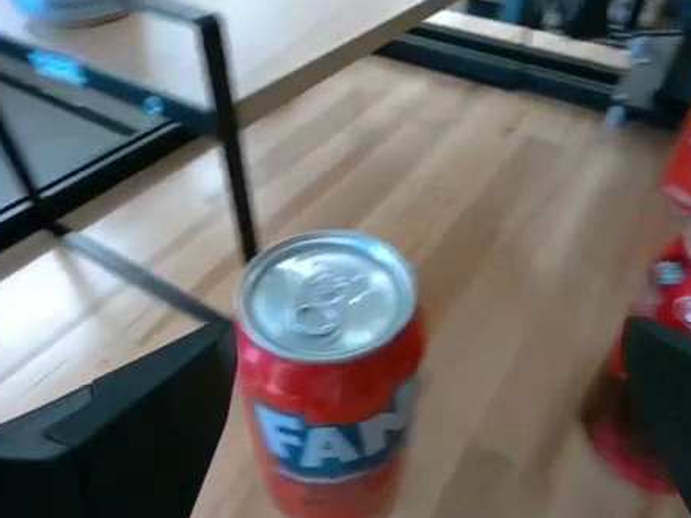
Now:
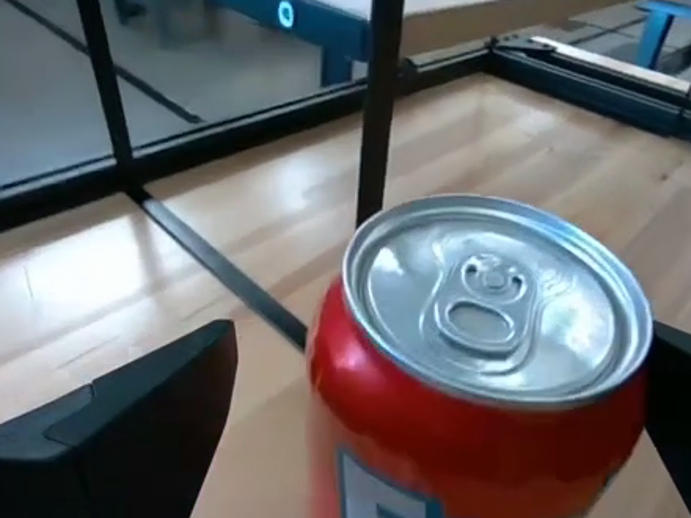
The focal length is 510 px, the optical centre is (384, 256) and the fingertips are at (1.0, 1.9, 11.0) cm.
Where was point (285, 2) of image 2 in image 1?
[152, 96]
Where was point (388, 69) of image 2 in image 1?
[236, 142]
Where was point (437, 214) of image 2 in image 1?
[292, 248]
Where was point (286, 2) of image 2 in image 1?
[154, 96]
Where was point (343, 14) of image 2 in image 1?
[194, 107]
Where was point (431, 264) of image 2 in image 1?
[290, 285]
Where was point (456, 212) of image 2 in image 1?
[305, 244]
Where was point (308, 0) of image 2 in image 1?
[169, 96]
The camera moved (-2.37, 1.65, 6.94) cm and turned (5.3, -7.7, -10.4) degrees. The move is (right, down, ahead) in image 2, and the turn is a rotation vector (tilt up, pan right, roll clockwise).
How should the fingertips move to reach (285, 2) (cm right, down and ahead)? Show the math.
Match in image 1: (152, 96)
Lens distortion: small
Corrected for the turn = (152, 96) rotated by (-5.3, 7.7, 10.4) degrees = (261, 122)
Shift in y = 122 - 2 = 120 px
Pixels from centre = 122 - 256 = -134 px
Depth = (focal length * move down - pixels from centre * move ahead) / shift = (510 * 1.65 - (-134) * 6.94) / 120 = (841.5 - (-929.96)) / 120 = 1771.46 / 120 = 14.8 cm
Right of the camera = (x - centre x) * depth / focal length = (285 - 384) * 14.8 / 510 = -2.9 cm
Down from the camera = (y - centre y) * depth / focal length = (2 - 256) * 14.8 / 510 = -7.4 cm
From the fingertips = (right, down, depth) - fingertips = (-2.9, -7.4, 14.8) - (1.0, 1.9, 11.0) = (-3.9, -9.3, 3.8) cm
Between the fingers? no
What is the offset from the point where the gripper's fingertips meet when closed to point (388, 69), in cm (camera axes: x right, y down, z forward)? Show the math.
Match in image 1: (236, 142)
Lens distortion: small
Corrected for the turn = (236, 142) rotated by (-5.3, 7.7, 10.4) degrees = (327, 175)
Shift in y = 175 - 69 = 106 px
Pixels from centre = 175 - 256 = -81 px
Depth = (focal length * move down - pixels from centre * move ahead) / shift = (510 * 1.65 - (-81) * 6.94) / 106 = (841.5 - (-562.14)) / 106 = 1403.64 / 106 = 13.2 cm
Right of the camera = (x - centre x) * depth / focal length = (388 - 384) * 13.2 / 510 = 0.1 cm
Down from the camera = (y - centre y) * depth / focal length = (69 - 256) * 13.2 / 510 = -4.8 cm
From the fingertips = (right, down, depth) - fingertips = (0.1, -4.8, 13.2) - (1.0, 1.9, 11.0) = (-0.9, -6.7, 2.2) cm
Between the fingers? no
